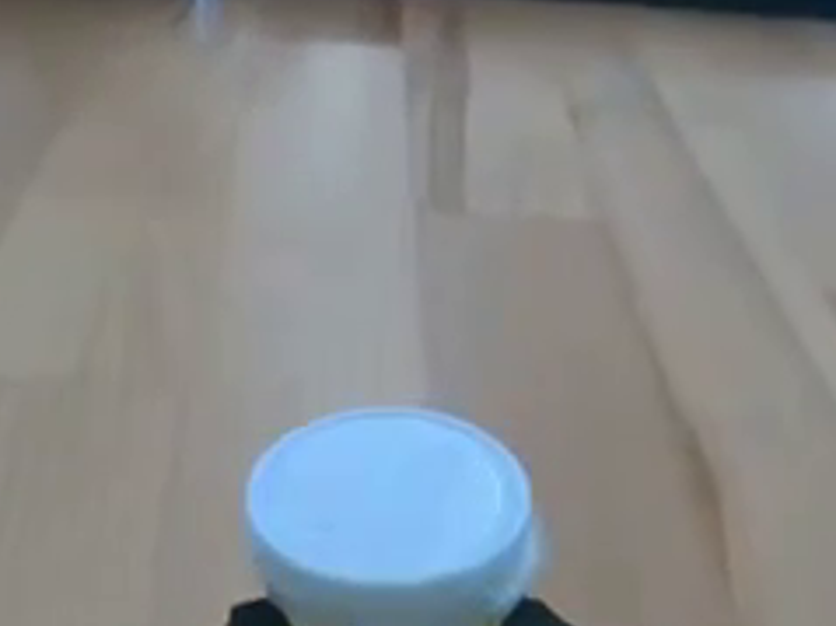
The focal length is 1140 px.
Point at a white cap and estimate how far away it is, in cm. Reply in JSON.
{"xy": [390, 491], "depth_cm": 10.7}
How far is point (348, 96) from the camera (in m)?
0.334
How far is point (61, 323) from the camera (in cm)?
23.7
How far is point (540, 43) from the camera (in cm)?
37.9
